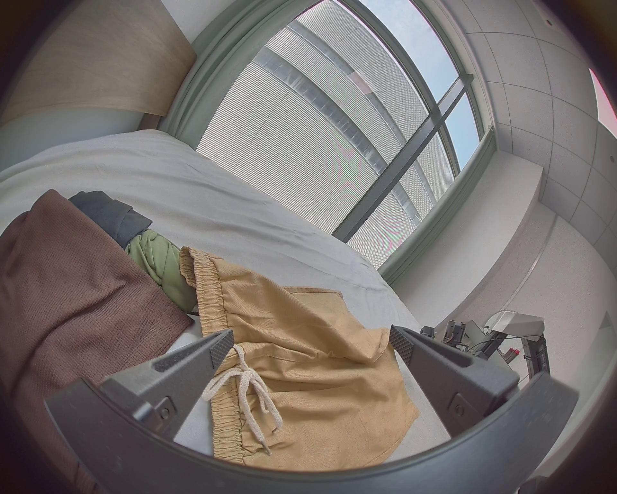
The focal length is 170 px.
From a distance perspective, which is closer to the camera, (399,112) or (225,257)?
(225,257)

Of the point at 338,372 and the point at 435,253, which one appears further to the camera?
the point at 435,253

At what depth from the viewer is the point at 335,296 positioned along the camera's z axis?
49.5 cm

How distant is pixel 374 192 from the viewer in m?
1.403

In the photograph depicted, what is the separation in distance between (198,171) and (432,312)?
93.39 inches

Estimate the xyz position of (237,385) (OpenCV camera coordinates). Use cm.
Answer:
(-7.2, 14.1, 13.2)

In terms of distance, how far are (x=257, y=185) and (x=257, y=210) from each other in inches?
20.96

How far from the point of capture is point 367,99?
961mm

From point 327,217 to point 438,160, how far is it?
1.407m

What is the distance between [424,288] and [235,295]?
7.193 feet

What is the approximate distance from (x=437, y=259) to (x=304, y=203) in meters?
1.738

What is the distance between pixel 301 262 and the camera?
55.1 centimetres

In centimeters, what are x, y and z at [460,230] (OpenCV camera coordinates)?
(186.7, -20.9, 161.1)

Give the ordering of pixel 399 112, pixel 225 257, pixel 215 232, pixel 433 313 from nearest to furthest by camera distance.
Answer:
pixel 225 257
pixel 215 232
pixel 399 112
pixel 433 313

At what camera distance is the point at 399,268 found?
186.3 centimetres

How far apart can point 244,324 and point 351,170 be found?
4.550 ft

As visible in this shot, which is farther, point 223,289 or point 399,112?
point 399,112

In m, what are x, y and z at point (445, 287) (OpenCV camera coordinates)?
(1.572, 0.459, 1.559)

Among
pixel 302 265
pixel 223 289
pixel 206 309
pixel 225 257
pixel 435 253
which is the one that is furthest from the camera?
pixel 435 253

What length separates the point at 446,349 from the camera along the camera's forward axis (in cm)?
5.1

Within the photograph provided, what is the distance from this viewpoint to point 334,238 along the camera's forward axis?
1332 mm

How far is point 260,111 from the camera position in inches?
32.97

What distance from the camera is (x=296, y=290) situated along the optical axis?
393 millimetres
